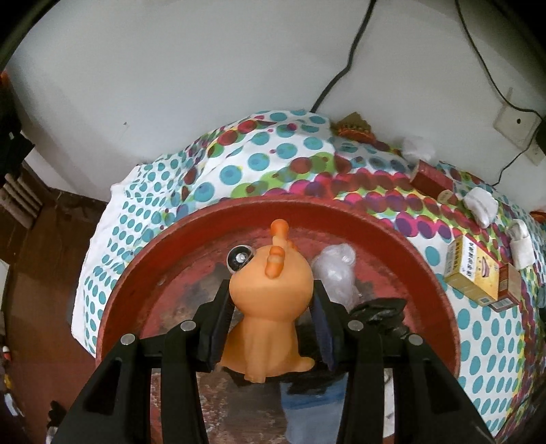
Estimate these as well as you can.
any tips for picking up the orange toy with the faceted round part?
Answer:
Grip it gently from both sides and lift straight up so it clears the items around it.
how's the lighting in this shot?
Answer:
Bright enough, scene clearly visible
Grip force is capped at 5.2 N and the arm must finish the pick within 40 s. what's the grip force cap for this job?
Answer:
The grip force is capped at 5.2 N.
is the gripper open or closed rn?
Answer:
It's open, with the dark fingers spread apart.
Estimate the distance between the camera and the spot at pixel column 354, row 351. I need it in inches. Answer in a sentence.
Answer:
The camera is 2.6 inches from the spot at pixel column 354, row 351.
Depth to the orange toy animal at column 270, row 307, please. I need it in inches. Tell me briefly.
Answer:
Somewhere near 3.7 inches.
